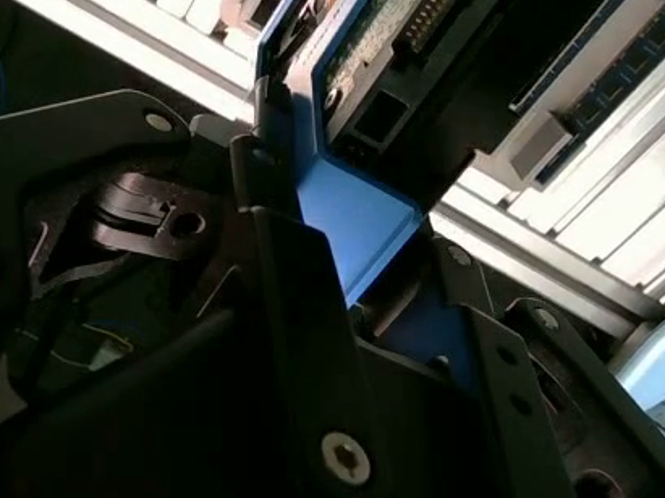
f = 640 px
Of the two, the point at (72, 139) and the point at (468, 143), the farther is the point at (468, 143).
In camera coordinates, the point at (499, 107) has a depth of 11.6 cm.
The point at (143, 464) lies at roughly 6.3 cm from the camera.
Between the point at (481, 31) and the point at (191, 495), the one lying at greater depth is the point at (481, 31).
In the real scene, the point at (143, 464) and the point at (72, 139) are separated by 5.1 cm, point to point.
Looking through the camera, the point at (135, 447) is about 6.4 cm away.
